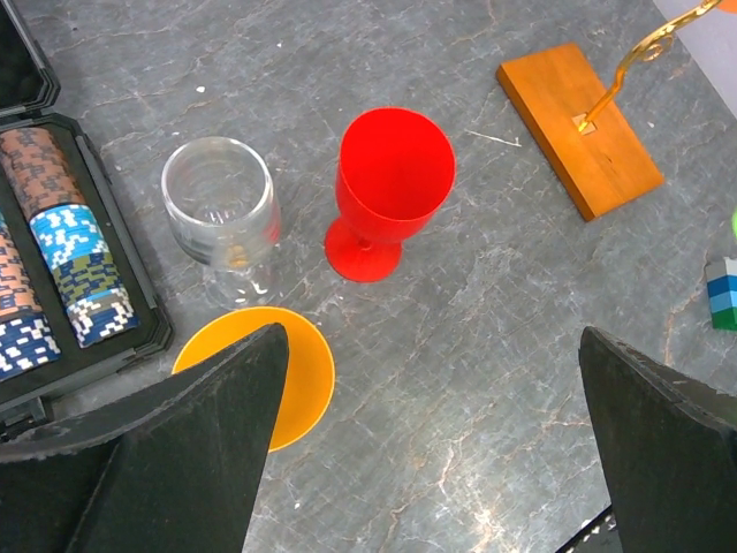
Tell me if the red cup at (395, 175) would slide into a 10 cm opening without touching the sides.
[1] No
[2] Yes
[2]
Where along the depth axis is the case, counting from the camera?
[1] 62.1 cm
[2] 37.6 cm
[2]
